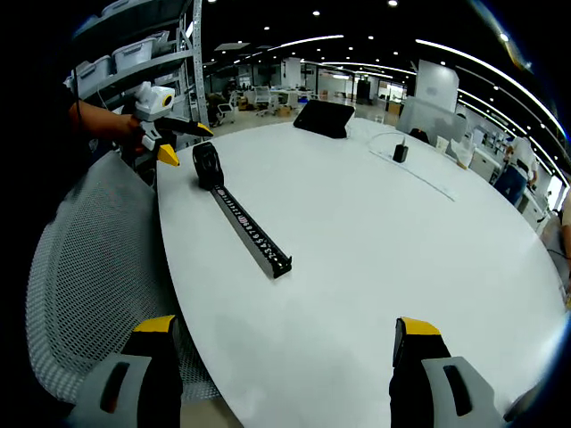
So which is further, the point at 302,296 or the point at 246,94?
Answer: the point at 246,94
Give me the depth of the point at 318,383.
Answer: 0.129 m
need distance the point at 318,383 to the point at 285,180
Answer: 0.339 m
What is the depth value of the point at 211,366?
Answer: 0.136 m
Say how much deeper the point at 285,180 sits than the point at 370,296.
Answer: 0.175 m
